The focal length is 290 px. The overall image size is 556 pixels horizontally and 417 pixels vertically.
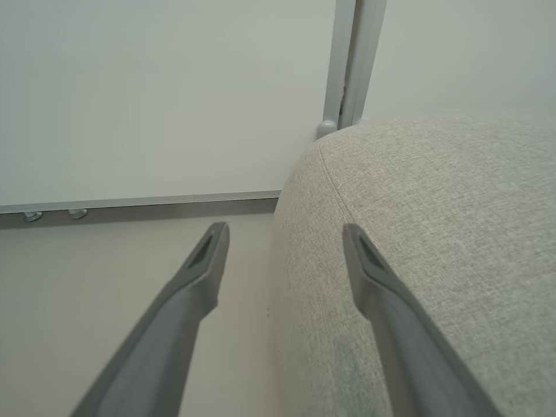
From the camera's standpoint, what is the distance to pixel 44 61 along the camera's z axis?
45.2 cm

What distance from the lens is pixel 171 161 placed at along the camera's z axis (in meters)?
0.58

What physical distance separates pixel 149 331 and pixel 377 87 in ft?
1.93

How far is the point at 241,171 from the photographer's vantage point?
0.61 m

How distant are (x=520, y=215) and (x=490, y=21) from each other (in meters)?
0.55

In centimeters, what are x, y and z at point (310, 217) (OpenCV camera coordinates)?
(2.6, 0.7, 22.2)

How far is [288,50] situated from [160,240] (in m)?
0.47

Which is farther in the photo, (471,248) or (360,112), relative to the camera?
(360,112)

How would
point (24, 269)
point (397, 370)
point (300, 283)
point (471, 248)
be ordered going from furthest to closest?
1. point (24, 269)
2. point (300, 283)
3. point (471, 248)
4. point (397, 370)

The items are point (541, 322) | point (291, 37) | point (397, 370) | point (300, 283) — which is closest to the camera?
point (397, 370)

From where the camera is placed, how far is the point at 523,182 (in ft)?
0.55

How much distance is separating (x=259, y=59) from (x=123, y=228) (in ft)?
1.59

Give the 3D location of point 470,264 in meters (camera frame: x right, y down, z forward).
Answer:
(0.090, 0.026, 0.129)

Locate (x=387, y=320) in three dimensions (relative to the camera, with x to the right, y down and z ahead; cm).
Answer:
(2.8, 2.9, 7.0)

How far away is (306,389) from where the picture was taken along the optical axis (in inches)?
6.51

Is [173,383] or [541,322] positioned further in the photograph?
[541,322]

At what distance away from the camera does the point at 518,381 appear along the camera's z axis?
0.09 m

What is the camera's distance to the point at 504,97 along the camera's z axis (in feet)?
1.91

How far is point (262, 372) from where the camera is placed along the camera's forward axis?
1.355ft

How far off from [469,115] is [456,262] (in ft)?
0.65

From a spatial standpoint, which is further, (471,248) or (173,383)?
(471,248)

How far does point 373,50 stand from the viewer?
0.51 meters

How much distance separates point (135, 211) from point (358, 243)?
735mm
